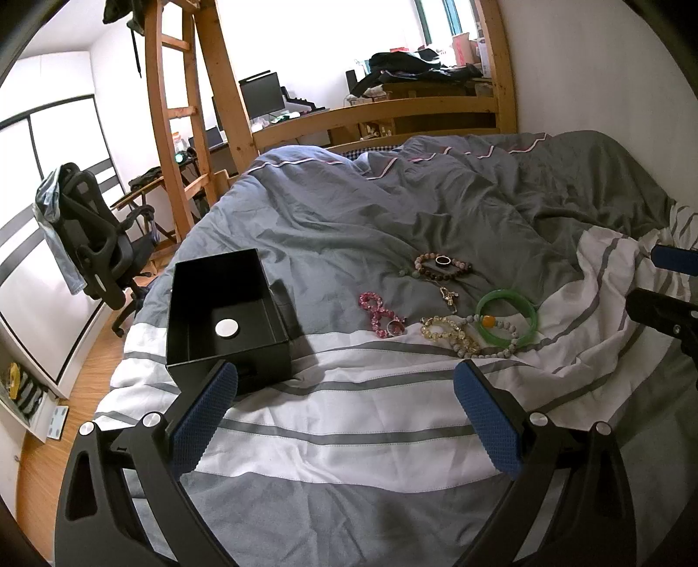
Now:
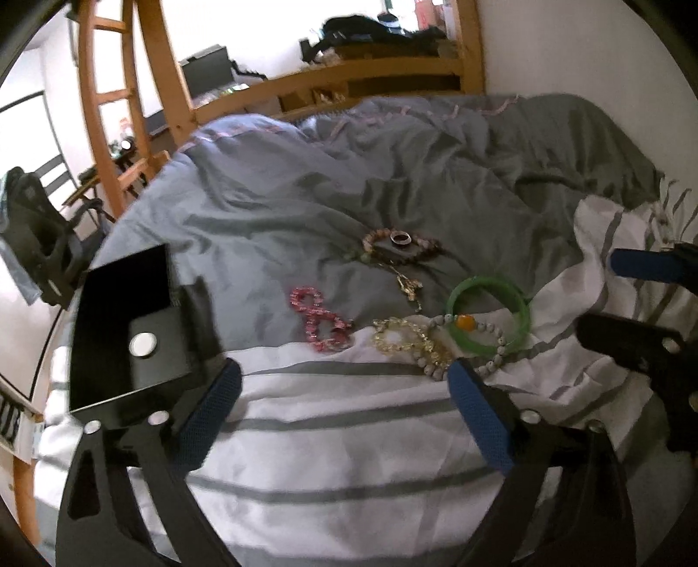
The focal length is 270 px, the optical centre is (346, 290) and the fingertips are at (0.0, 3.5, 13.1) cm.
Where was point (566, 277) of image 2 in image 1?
[566, 290]
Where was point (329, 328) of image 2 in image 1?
[388, 322]
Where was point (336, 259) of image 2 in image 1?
[393, 274]
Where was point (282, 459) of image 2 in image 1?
[349, 411]
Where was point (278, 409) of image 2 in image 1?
[349, 375]
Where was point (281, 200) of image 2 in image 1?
[347, 225]
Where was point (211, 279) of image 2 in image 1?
[289, 283]
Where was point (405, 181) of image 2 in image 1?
[447, 216]
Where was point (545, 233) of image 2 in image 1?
[552, 258]
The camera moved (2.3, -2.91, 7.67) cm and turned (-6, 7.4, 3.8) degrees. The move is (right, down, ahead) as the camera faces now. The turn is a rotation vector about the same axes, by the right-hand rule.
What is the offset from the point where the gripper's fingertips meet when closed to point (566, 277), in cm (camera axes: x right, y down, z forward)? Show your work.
Match in image 1: (566, 290)
Lens distortion: too large to triangulate
Estimated depth ≈ 17.0 cm
Right of the camera ≈ 18.4 cm
Down from the camera ≈ -1.1 cm
Offset = (right, down, depth) - fingertips = (18.4, -1.1, 17.0) - (0.0, 3.5, 13.1) = (18.4, -4.6, 3.9) cm
Between the fingers? no
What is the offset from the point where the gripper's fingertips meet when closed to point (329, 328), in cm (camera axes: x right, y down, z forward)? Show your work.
Match in image 1: (388, 322)
Lens distortion: small
With the camera's turn undone = (388, 322) rotated by (6, -7.4, -3.8) degrees = (354, 292)
Disparity in y = 292 - 328 = -36 px
Pixels from centre = 292 - 290 = 2 px
Depth = (focal length * move down - pixels from centre * move ahead) / disparity = (270 * (-2.91) - 2 * 7.67) / (-36) = (-785.7 - 15.34) / (-36) = -801.04 / (-36) = 22.3 cm
Right of the camera = (x - centre x) * depth / focal length = (329 - 346) * 22.3 / 270 = -1.4 cm
Down from the camera = (y - centre y) * depth / focal length = (328 - 290) * 22.3 / 270 = 3.1 cm
Offset = (right, down, depth) - fingertips = (-1.4, 3.1, 22.3) - (0.0, 3.5, 13.1) = (-1.4, -0.4, 9.2) cm
Between the fingers? no
